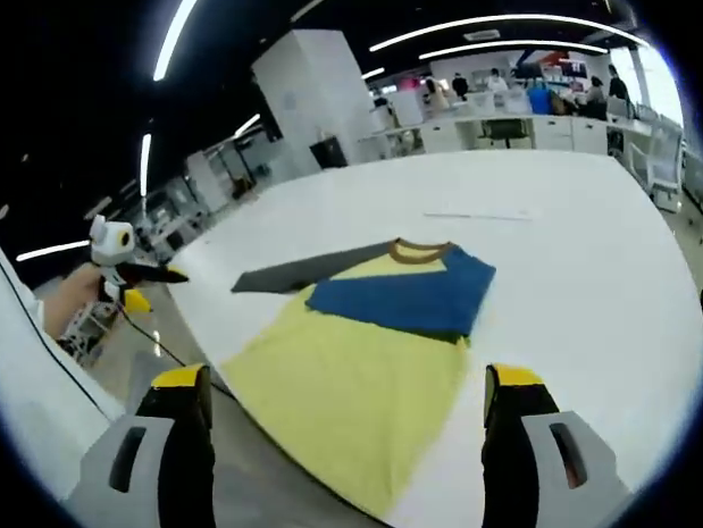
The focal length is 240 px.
I want to know how far the point at 276,404 is from the camera.
11.7 inches
Camera distance of the point at 427,376?
10.4 inches
At what distance from the camera does the point at 392,223 appear?
24.2 inches
What's the depth of the point at 229,351 in this frame?
16.9 inches
400 inches: is the point at 218,174 farther than that from the camera? Write 1 for yes and 0 for no.
0
Between the point at 409,274 and the point at 436,134, how much farther out is the latter?
64.6 inches
